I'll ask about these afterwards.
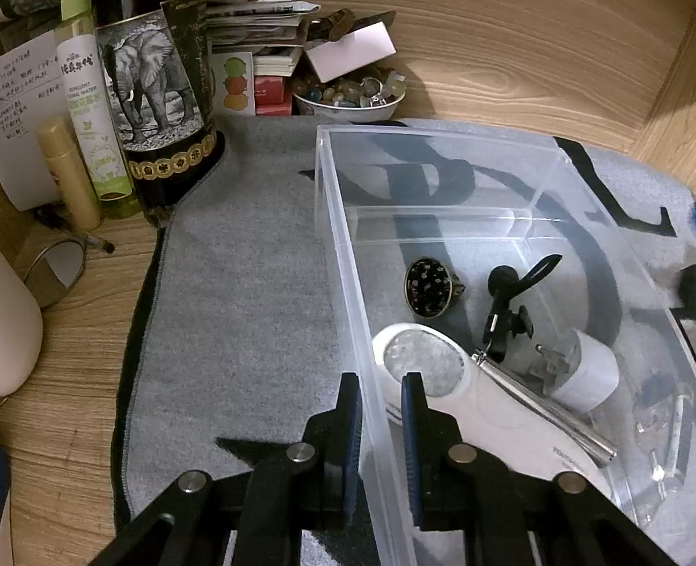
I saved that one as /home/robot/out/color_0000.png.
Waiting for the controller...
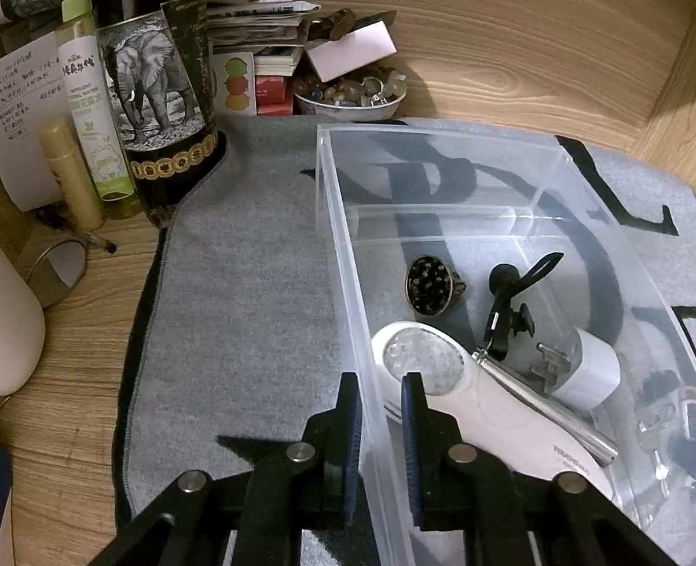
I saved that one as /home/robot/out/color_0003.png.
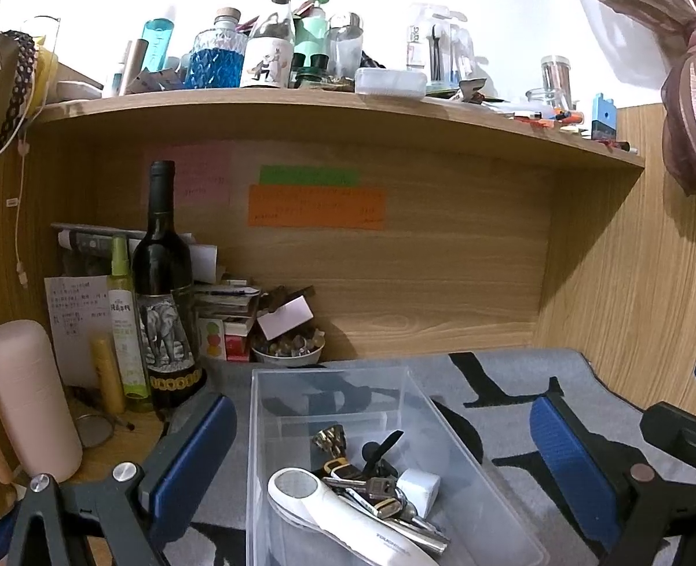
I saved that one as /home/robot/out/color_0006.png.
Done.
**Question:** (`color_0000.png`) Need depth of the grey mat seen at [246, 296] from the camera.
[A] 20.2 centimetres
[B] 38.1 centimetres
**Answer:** A

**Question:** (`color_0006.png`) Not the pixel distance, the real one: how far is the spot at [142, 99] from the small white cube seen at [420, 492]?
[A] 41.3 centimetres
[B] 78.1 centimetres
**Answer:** A

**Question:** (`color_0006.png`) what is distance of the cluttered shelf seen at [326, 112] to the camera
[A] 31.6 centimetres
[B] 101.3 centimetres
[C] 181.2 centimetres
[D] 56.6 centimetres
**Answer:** A

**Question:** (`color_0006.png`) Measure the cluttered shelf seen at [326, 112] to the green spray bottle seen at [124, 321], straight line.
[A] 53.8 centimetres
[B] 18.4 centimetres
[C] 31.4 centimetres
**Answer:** C

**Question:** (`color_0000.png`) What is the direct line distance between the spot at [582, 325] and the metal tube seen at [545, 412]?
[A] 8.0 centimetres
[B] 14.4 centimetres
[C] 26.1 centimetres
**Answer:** A

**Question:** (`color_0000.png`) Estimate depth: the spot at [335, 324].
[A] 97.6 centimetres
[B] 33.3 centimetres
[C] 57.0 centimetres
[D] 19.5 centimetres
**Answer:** D

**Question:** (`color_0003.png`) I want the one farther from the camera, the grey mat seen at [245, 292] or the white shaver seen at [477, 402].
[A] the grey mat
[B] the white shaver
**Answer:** A

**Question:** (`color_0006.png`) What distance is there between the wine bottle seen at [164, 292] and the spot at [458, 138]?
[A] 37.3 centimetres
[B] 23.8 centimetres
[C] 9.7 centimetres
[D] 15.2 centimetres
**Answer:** A

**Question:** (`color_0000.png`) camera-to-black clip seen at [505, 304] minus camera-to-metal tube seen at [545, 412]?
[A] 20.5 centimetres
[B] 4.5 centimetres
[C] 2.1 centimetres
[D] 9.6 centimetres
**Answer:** B

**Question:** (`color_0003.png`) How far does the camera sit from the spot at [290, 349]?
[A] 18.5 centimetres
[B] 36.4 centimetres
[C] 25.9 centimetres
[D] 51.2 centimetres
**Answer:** A

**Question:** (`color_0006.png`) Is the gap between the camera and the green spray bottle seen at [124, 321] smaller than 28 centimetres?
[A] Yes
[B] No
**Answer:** B

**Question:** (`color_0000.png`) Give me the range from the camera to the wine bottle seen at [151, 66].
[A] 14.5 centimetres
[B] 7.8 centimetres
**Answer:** A

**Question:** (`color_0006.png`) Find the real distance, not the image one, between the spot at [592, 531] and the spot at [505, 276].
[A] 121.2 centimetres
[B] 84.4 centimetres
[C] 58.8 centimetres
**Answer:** C

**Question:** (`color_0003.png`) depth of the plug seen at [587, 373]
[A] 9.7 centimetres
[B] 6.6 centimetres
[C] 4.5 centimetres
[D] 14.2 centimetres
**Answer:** D

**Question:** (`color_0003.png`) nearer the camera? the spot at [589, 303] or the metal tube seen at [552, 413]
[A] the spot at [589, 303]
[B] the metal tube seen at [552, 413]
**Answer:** B

